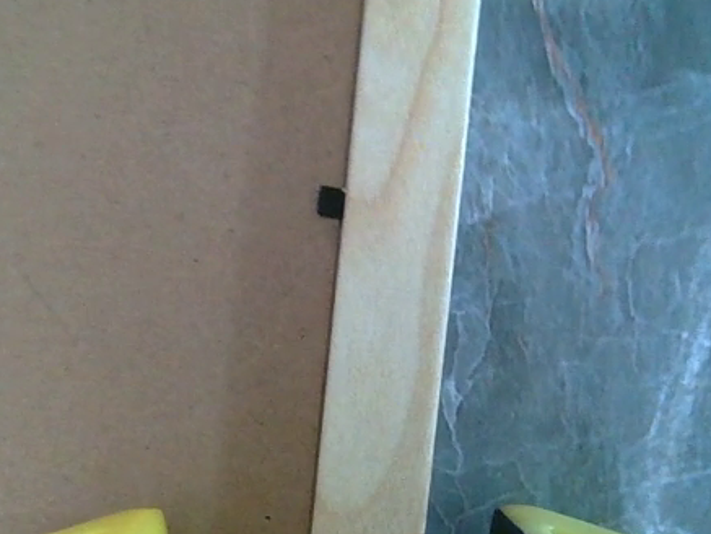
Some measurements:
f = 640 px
(1) Depth reading at the point at (x=15, y=258)?
Solution: about 10.6 cm
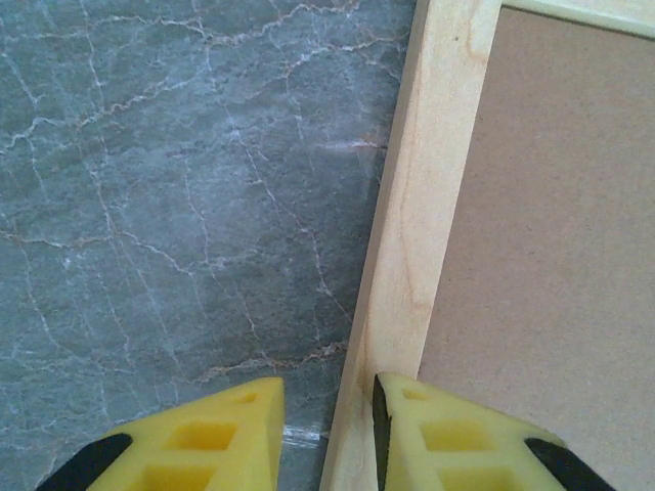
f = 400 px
(2) Depth reading at the point at (x=636, y=435)?
Solution: about 11.6 cm
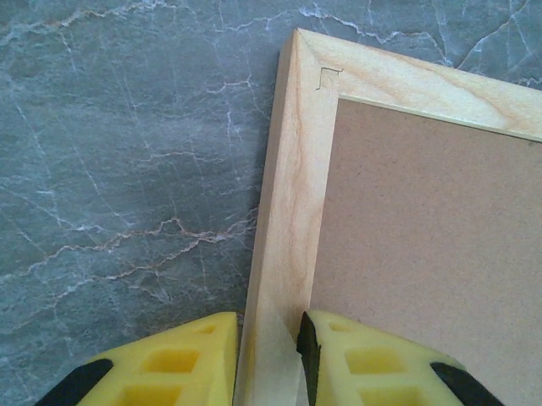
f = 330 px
(3) Depth reading at the point at (x=50, y=134)?
Solution: about 8.9 cm
